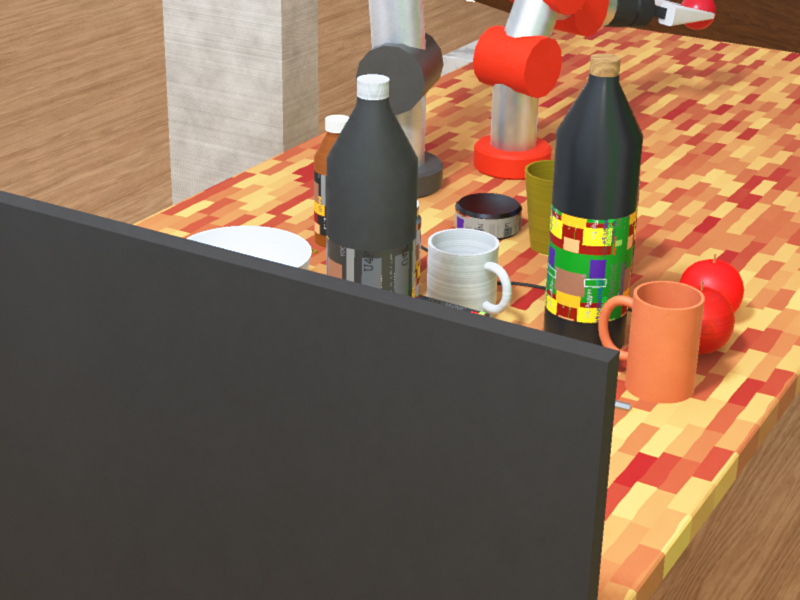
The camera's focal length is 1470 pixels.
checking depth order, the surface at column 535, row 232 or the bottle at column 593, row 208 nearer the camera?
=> The bottle at column 593, row 208
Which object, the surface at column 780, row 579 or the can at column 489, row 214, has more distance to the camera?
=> The surface at column 780, row 579
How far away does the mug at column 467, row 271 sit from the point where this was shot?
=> 158 cm
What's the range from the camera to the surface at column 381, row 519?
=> 110 cm
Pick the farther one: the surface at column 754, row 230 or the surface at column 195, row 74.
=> The surface at column 195, row 74
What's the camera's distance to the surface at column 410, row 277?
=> 144 cm
